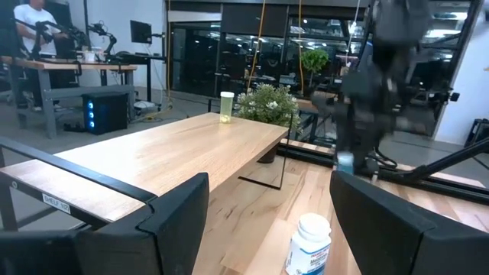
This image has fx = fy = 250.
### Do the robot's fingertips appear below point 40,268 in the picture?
No.

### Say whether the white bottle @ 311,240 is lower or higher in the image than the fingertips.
Lower.

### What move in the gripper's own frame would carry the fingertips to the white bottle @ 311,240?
7.1cm right, 17.0cm down, 15.3cm forward.

